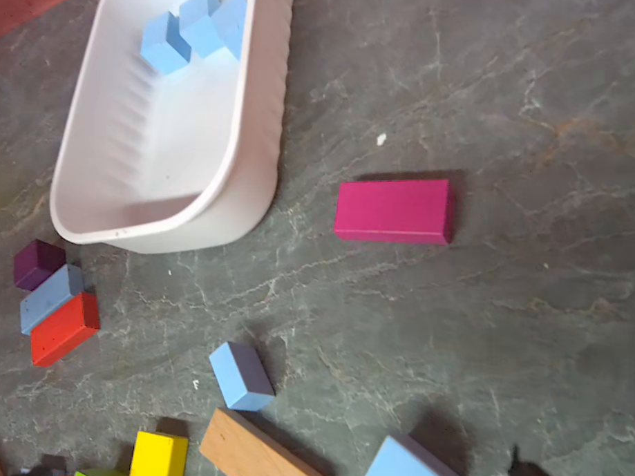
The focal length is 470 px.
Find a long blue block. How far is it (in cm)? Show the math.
Position in the image: (240, 372)
Edge pixels: (229, 343), (254, 410)
Apparent size = sqrt((254 - 229)^2 + (410 - 343)^2) = 72 px
True size: about 3.7 cm
Distance from the camera = focal length * true size / apparent size = 470 * 3.7 / 72 = 24.2 cm
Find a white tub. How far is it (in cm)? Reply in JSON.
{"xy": [166, 173], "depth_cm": 37.2}
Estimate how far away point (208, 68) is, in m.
0.385
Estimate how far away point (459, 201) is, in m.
0.244
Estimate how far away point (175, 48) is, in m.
0.389
